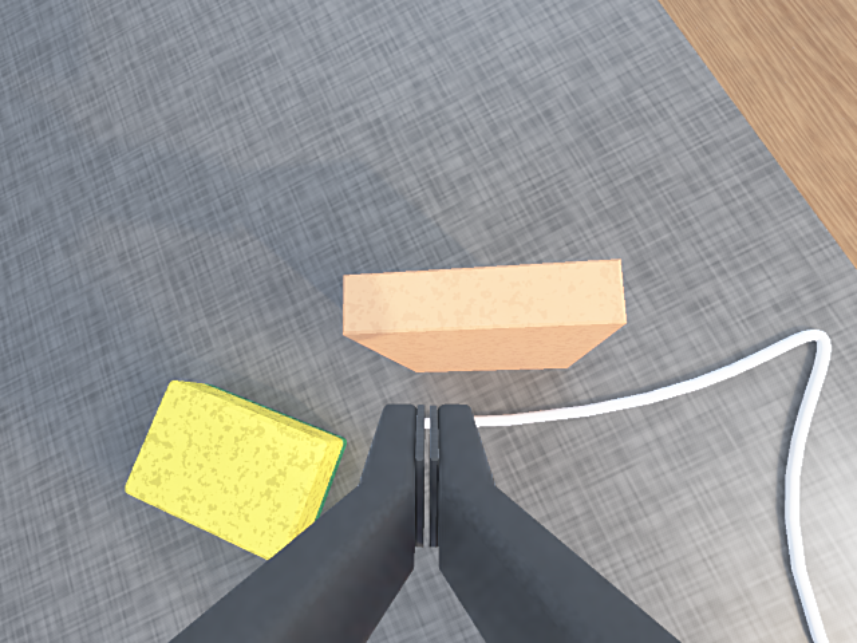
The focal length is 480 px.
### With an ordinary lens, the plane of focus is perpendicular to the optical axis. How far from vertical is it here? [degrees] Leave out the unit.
76

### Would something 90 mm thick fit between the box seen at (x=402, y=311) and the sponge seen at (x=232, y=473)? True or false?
false

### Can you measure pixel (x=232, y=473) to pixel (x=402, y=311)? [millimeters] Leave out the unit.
144

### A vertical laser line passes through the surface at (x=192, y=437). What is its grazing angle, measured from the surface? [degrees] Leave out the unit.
90

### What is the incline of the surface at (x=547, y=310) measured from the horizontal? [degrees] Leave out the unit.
0

